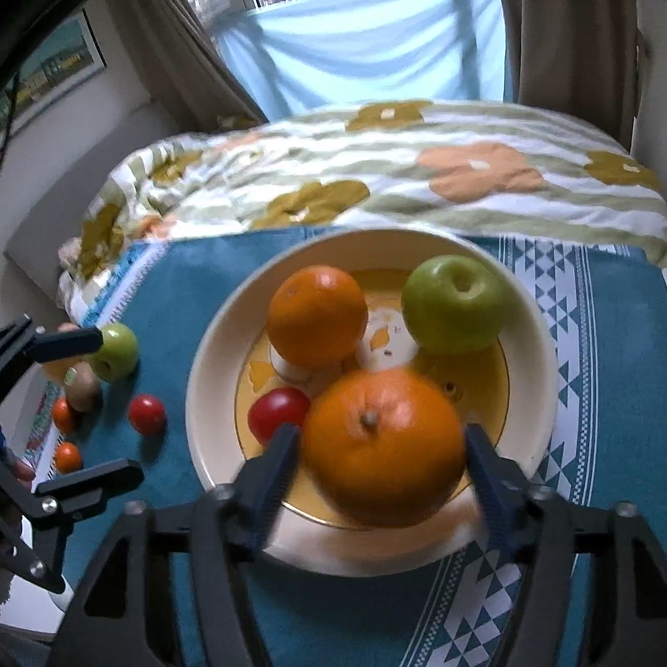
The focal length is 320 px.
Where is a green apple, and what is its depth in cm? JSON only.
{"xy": [455, 304], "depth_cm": 13.7}
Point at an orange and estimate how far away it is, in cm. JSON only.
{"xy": [383, 447], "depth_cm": 8.5}
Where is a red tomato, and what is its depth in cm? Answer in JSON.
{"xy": [278, 413], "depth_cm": 15.1}
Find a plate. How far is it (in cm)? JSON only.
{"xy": [527, 329], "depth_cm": 14.8}
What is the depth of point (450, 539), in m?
0.10
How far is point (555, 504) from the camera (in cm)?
6.5
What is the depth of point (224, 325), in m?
0.19
